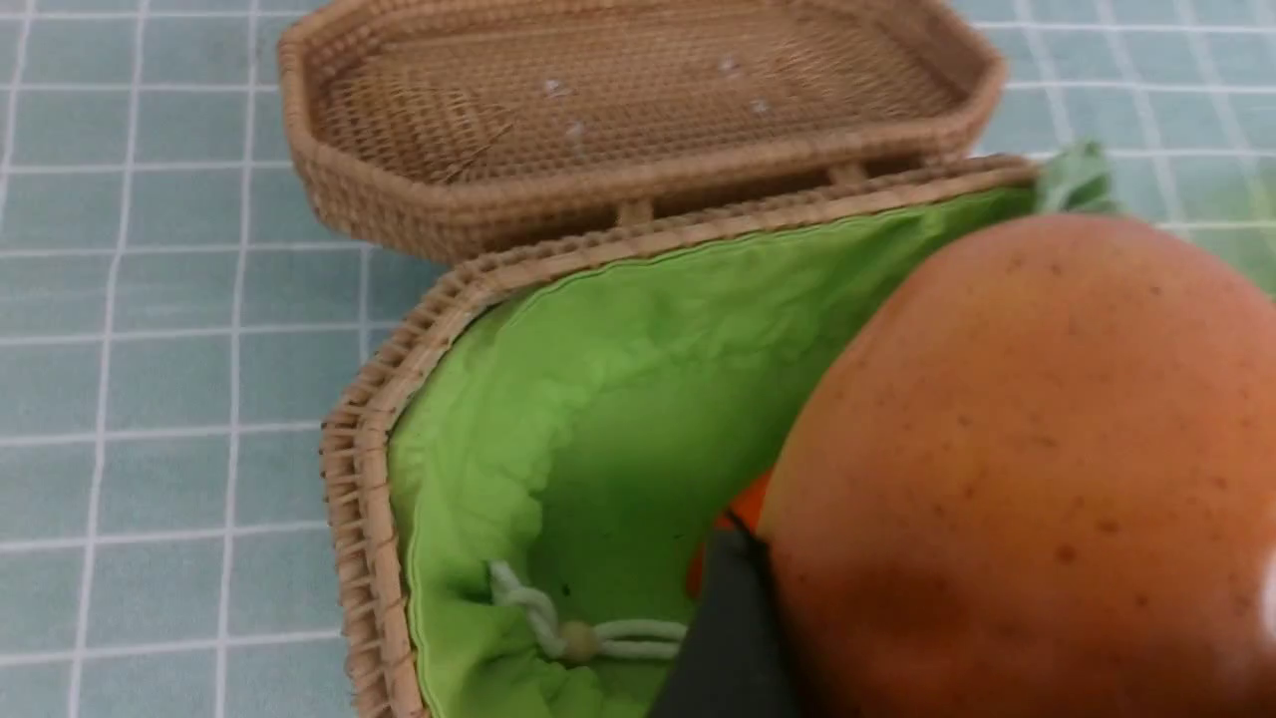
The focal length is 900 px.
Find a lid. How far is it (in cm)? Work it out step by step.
Position in the image: (638, 111)
Edges: (285, 131), (981, 131)
Size in the image = 981 − 285 = 696 px
Physical size ≈ 26.0 cm
Distance from the camera = focal length × physical size ÷ size in the image = 900 × 26.0 ÷ 696 = 33.6 cm
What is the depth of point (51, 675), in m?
0.316
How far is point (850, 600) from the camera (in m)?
0.090
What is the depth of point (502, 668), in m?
0.269
